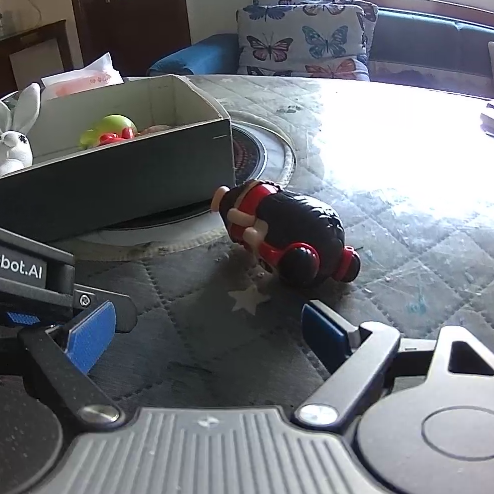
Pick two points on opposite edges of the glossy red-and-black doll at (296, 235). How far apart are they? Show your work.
Physical span ≈ 9.6 cm
Opposite edges: (232, 188), (354, 279)
Apparent span = √((354 − 232)² + (279 − 188)²) = 152 px
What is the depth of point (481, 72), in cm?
136.8
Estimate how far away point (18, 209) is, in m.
0.260
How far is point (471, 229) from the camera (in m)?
0.243
